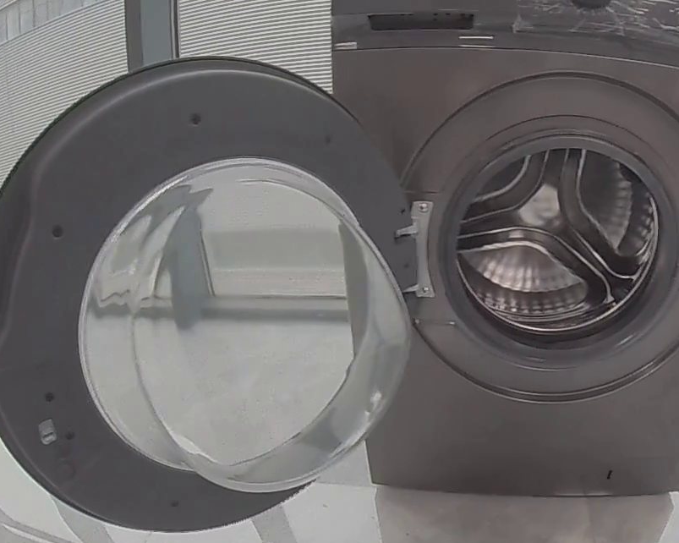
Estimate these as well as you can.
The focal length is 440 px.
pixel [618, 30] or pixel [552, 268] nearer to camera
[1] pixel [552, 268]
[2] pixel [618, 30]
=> 2
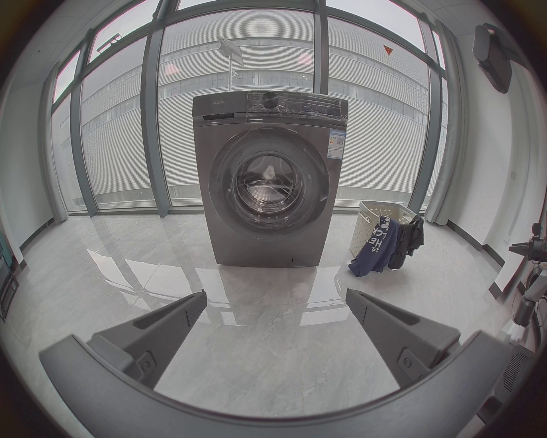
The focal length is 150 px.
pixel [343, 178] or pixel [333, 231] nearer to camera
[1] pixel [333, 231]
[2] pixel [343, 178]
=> 1
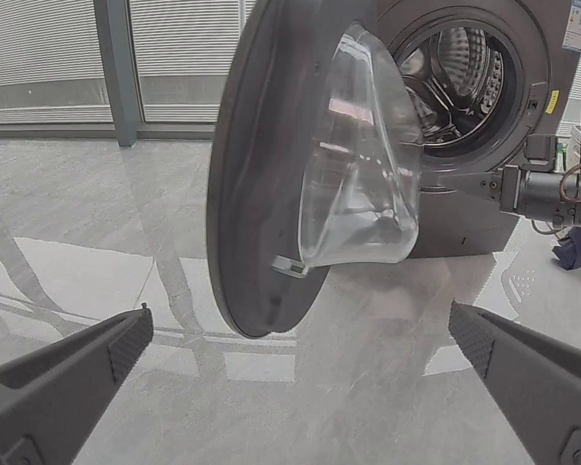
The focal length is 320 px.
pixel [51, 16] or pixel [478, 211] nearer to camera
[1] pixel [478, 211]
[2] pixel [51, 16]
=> 1
